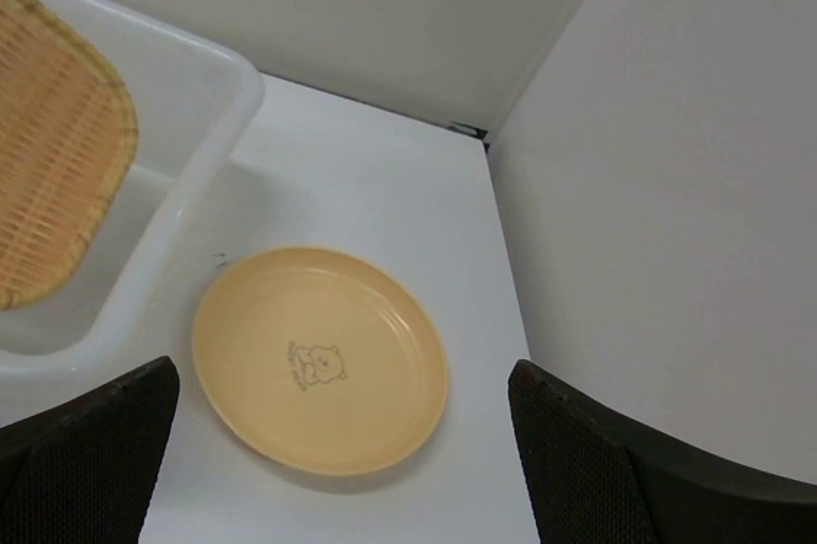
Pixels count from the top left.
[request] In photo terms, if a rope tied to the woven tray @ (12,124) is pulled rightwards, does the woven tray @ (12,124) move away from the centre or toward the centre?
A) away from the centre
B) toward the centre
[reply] B)
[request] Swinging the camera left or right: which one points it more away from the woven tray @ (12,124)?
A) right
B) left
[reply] A)
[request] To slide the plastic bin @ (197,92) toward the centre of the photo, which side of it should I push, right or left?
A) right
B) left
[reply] B)
